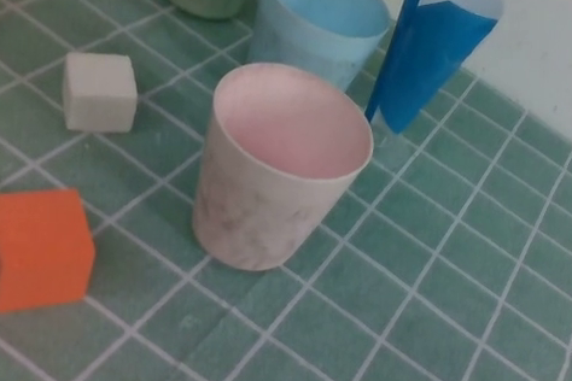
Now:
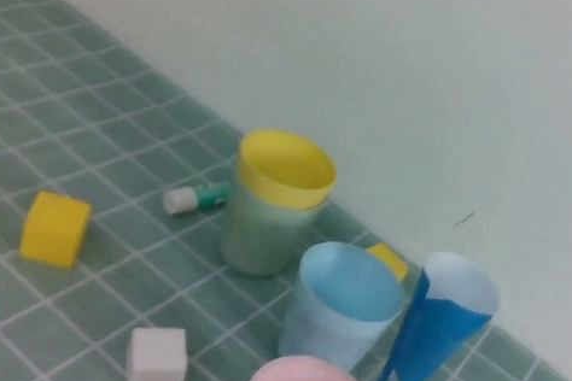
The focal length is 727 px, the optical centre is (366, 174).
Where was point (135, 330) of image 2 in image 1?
[69, 56]
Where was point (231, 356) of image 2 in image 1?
[189, 97]
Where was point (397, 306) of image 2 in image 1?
[384, 24]
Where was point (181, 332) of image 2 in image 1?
[126, 59]
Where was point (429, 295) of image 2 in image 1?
[422, 2]
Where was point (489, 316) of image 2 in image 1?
[493, 22]
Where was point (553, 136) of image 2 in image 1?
out of view
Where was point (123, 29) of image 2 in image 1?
out of view
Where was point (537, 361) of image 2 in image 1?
[526, 113]
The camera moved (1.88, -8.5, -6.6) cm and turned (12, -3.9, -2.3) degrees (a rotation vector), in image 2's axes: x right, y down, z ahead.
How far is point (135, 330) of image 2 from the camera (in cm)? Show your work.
Same point in image 1: (69, 56)
Lens distortion: small
Without the rotation = (69, 56) rotated by (-12, 3.9, 2.3) degrees = (131, 200)
Parallax in y = 200 - 330 = -130 px
Pixels from centre = 200 - 174 = 26 px
Depth = (focal length * move down - pixels from centre * move ahead) / parallax = (727 * (-8.5) - 26 * (-6.6)) / (-130) = (-6179.5 - (-171.6)) / (-130) = -6007.9 / (-130) = 46.2 cm
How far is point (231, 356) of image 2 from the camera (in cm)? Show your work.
Same point in image 1: (189, 97)
Lens distortion: small
Without the rotation = (189, 97) rotated by (-12, 3.9, 2.3) degrees = (241, 244)
Parallax in y = 244 - 356 = -112 px
Pixels from centre = 244 - 174 = 70 px
Depth = (focal length * move down - pixels from centre * move ahead) / parallax = (727 * (-8.5) - 70 * (-6.6)) / (-112) = (-6179.5 - (-462)) / (-112) = -5717.5 / (-112) = 51.0 cm
